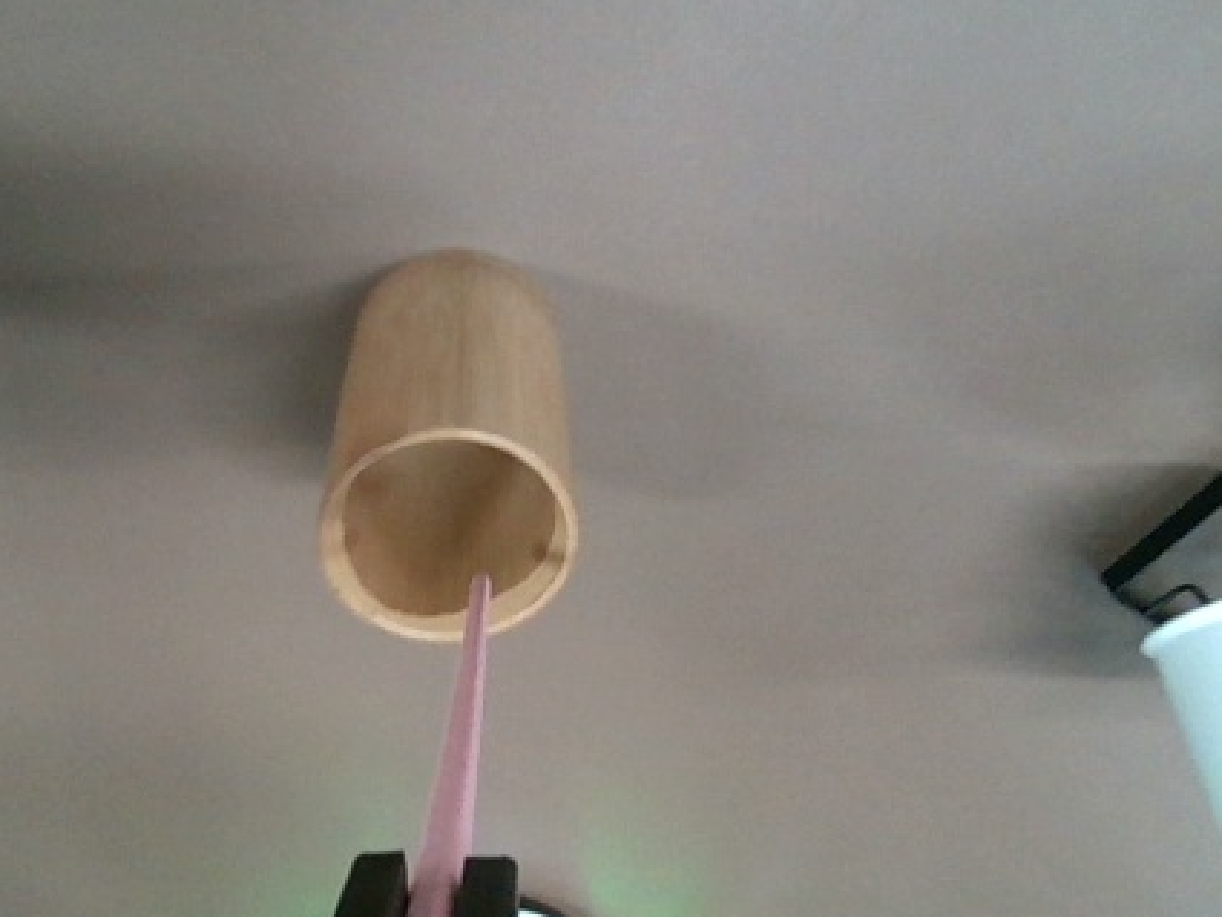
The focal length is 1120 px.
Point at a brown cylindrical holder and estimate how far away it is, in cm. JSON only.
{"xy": [447, 492], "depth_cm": 41.0}
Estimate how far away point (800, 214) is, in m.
0.410
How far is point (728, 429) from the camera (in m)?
0.467
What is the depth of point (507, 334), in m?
0.377
